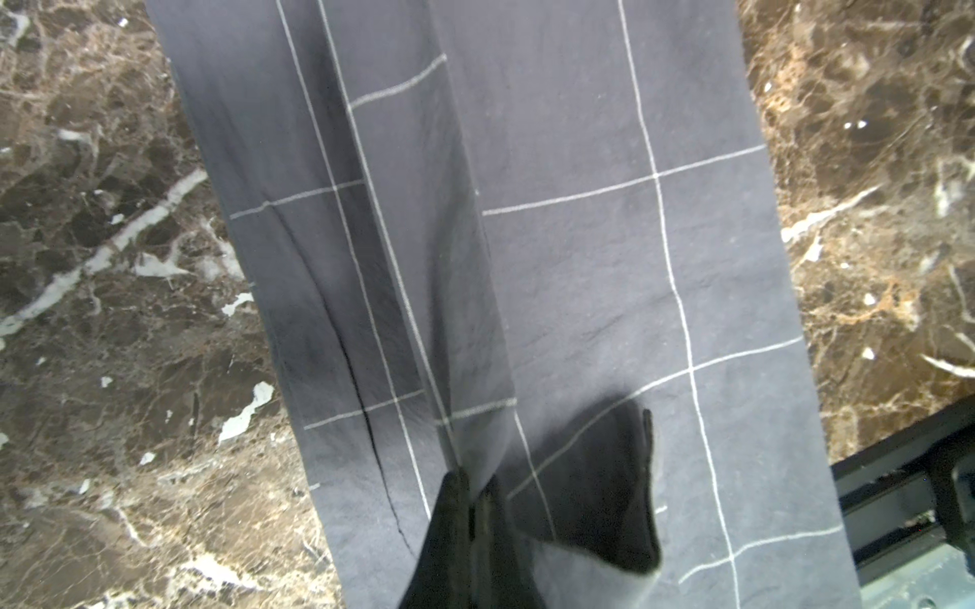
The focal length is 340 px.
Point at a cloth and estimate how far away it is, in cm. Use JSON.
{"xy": [566, 246], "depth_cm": 13.1}
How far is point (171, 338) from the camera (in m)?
0.139
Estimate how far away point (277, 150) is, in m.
0.137
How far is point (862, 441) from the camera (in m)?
0.176
